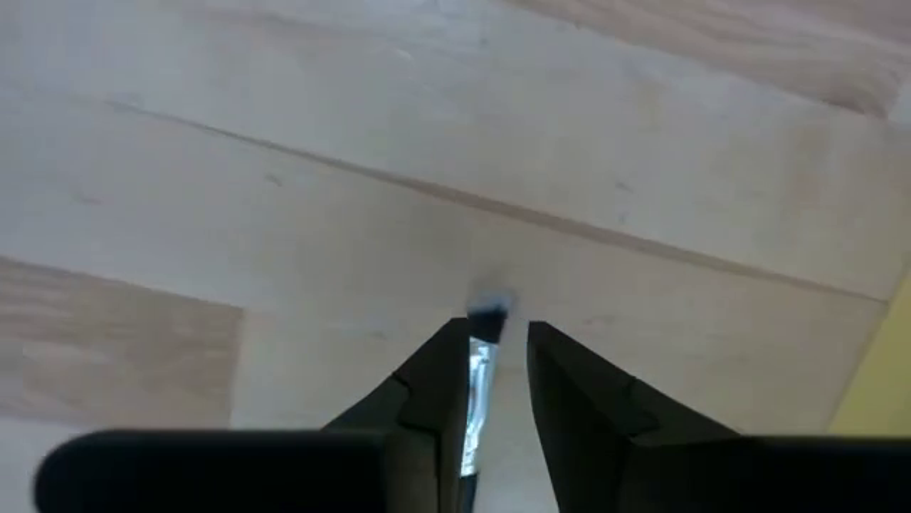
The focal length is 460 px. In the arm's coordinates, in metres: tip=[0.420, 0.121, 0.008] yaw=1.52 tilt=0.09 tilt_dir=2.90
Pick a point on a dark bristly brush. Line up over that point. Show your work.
Dark bristly brush: at (488, 307)
Spot straight below the gripper: (494, 309)
Error right in the image ~ -0.001 m
Error up in the image ~ 0.001 m
Image right, in the arm's axes = (cos(yaw), sin(yaw)) = (cos(1.52), sin(1.52)) = (0.051, 0.999)
Image up, in the arm's axes = (-sin(yaw), cos(yaw)) = (-0.999, 0.051)
Move = error right * image right + error up * image up = -0.001 * (0.051, 0.999) + 0.001 * (-0.999, 0.051) = (-0.001, -0.001) m
Target = tip + move = (0.420, 0.121) + (-0.001, -0.001) = (0.419, 0.120) m
Length of the move = sqrt((-0.001)**2 + (-0.001)**2) = 0.001 m
Lined up before moving (within 0.02 m)? 0.001 < 0.02, so yes
